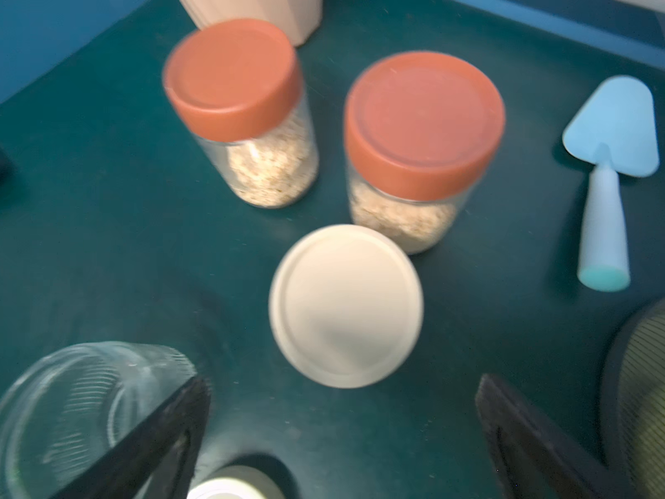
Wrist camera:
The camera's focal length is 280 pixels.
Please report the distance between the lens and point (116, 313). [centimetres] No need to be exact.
About 23 centimetres.
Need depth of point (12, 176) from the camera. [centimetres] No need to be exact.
About 29 centimetres.
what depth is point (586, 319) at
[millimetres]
About 204 millimetres.
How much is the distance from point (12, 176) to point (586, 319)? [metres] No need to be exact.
About 0.54 metres.
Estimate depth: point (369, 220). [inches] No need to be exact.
About 7 inches.
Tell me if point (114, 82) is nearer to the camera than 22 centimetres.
No.
